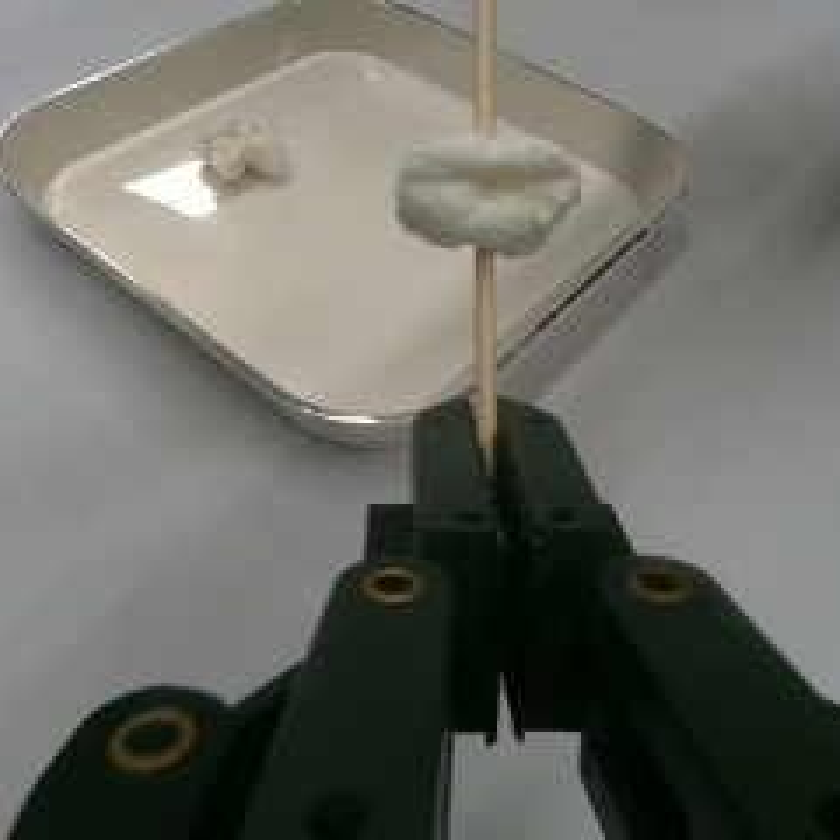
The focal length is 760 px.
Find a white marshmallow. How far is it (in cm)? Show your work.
Pixel: (484, 190)
Endpoints: (481, 247), (493, 142)
Apparent span = √((493 - 481)² + (247 - 142)²) = 106 px
Physical span ≈ 1.3 cm
Distance from the camera = focal length · physical span / apparent span = 760 · 1.3 / 106 = 9.3 cm
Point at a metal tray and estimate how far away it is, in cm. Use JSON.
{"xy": [281, 271], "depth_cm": 19.8}
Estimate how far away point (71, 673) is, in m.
0.133
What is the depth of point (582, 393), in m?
0.183
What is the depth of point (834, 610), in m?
0.152
